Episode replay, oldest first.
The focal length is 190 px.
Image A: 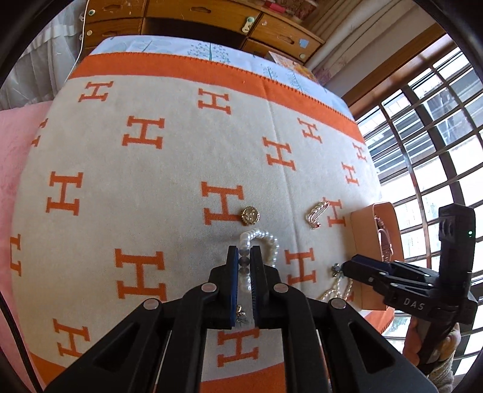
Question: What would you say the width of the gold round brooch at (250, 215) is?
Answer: 2.1 cm

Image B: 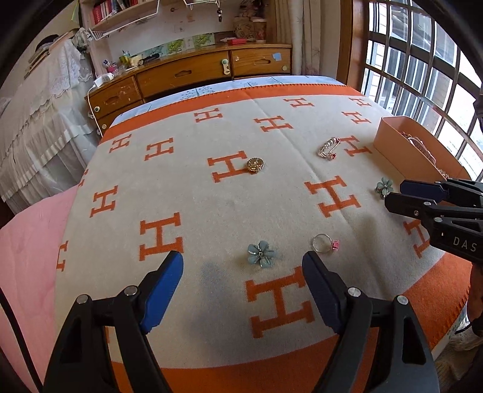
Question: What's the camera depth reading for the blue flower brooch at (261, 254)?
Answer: 14.2 cm

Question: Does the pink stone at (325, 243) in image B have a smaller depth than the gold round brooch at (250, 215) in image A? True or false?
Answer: true

